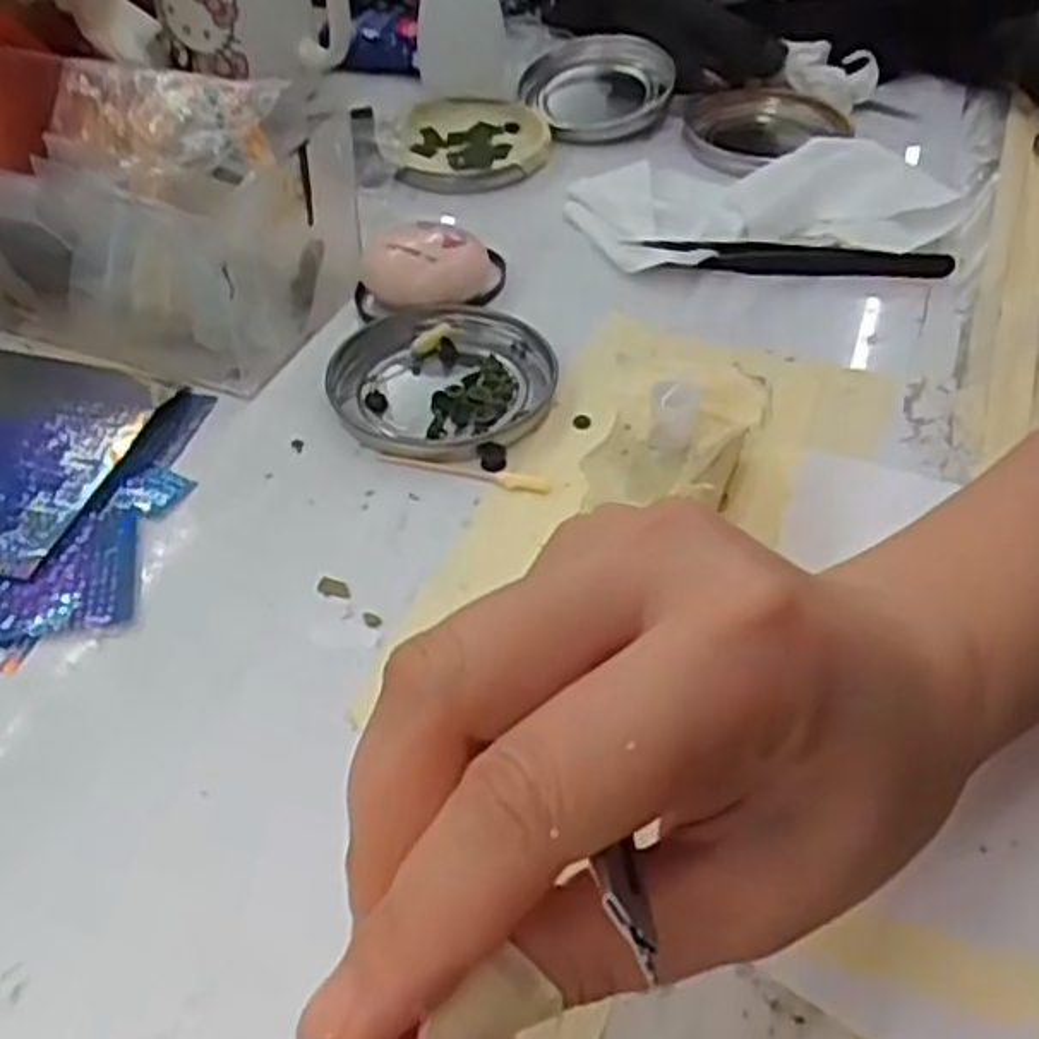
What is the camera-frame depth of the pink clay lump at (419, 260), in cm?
41.2
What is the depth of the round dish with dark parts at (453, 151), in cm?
50.4
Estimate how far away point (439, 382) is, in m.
0.370
